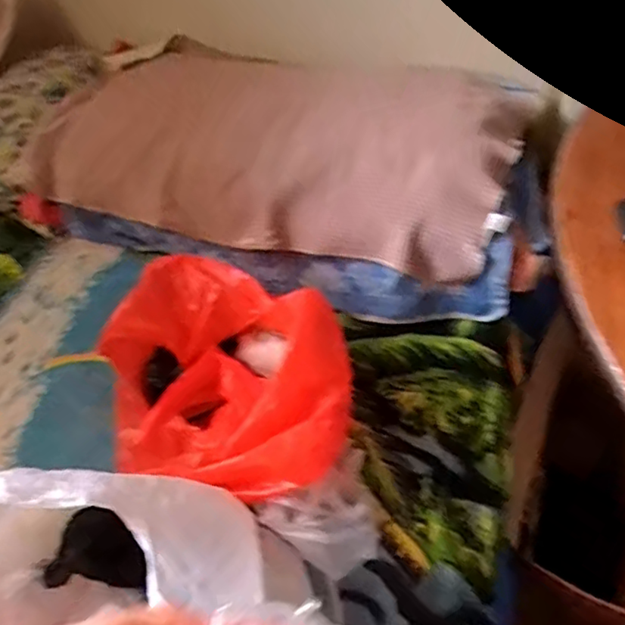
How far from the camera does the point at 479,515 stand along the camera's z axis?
0.615 metres

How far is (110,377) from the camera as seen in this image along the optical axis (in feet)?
2.324

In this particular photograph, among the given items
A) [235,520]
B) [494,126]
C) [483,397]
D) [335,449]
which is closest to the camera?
[235,520]

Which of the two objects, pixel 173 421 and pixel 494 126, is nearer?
pixel 173 421

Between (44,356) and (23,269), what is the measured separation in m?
0.152

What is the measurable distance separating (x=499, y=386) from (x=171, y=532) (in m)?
0.422

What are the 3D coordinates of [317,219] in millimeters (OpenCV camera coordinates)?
(6, -120, 767)

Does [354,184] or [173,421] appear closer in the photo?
[173,421]

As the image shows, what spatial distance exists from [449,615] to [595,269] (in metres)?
0.347

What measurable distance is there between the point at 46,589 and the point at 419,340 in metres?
0.477

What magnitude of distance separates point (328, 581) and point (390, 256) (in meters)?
0.373

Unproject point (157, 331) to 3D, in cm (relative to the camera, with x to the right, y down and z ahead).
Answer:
(-18.3, 2.3, 70.7)

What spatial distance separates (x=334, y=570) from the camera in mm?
548

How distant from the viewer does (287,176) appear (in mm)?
795

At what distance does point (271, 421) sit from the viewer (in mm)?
592

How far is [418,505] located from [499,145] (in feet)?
1.438

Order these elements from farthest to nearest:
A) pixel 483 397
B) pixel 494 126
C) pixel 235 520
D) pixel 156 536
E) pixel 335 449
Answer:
pixel 494 126, pixel 483 397, pixel 335 449, pixel 235 520, pixel 156 536

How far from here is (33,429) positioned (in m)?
0.699

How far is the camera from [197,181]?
817 millimetres

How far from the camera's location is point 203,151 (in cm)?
80.4

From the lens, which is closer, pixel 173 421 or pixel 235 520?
pixel 235 520

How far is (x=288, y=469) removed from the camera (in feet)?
1.887

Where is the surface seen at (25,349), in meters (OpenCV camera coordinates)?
(-0.369, 0.047, 0.768)
